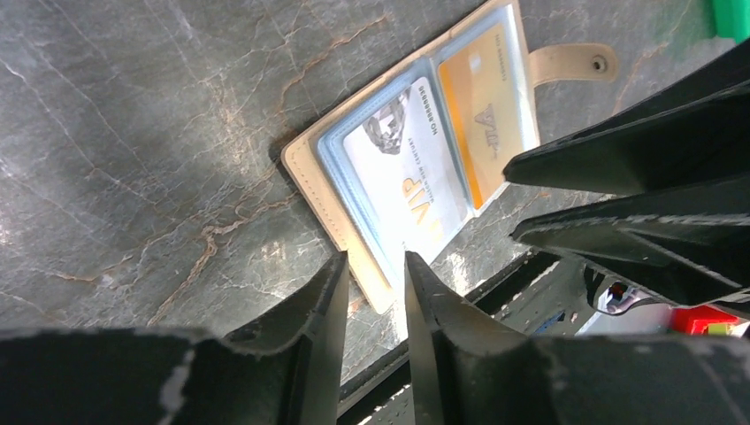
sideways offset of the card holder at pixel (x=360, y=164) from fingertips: 0.3 in left
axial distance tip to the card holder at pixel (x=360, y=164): 1.5 in
